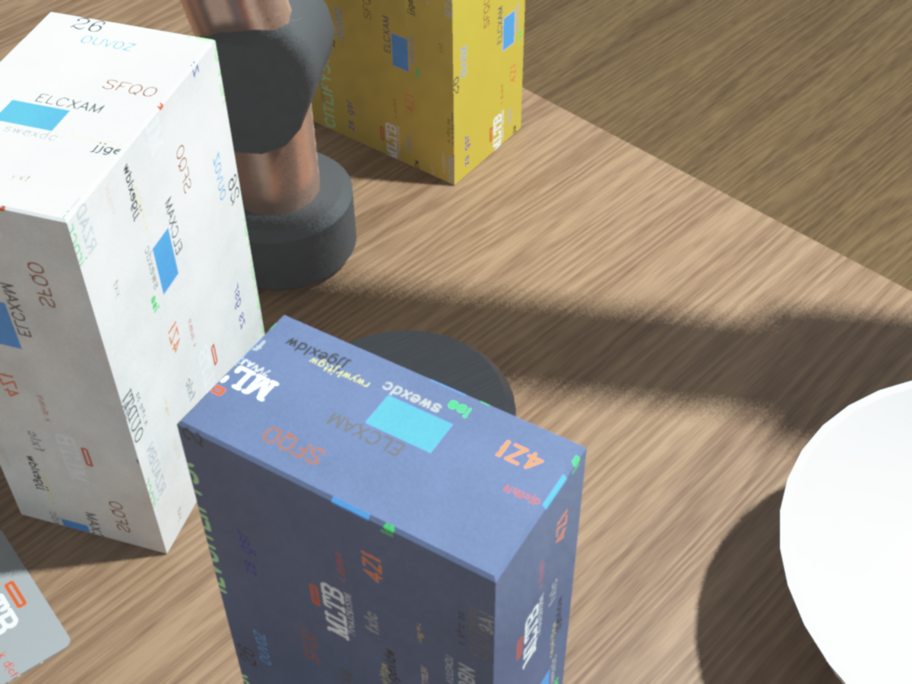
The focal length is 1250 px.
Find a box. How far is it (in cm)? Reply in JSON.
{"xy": [115, 271], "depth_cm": 38.0}
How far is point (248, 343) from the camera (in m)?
0.496
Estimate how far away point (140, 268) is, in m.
0.395
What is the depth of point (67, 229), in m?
0.350
